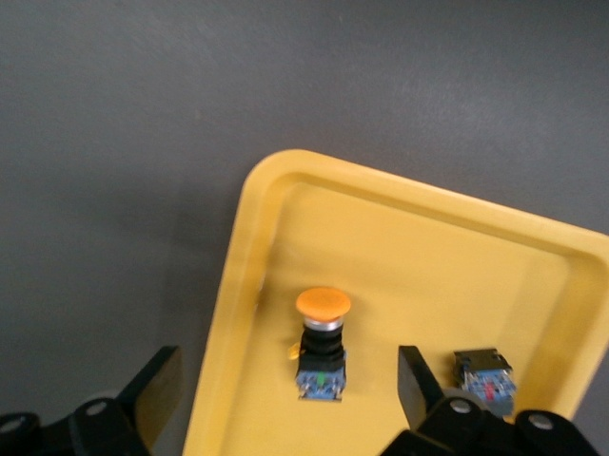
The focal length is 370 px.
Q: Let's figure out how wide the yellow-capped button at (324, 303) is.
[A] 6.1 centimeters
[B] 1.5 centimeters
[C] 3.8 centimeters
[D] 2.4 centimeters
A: [C]
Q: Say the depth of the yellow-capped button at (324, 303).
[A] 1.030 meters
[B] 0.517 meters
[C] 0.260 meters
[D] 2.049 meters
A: [C]
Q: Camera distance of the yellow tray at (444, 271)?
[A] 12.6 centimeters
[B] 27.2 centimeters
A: [B]
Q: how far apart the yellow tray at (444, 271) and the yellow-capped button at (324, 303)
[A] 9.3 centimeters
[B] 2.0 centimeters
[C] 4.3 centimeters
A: [A]
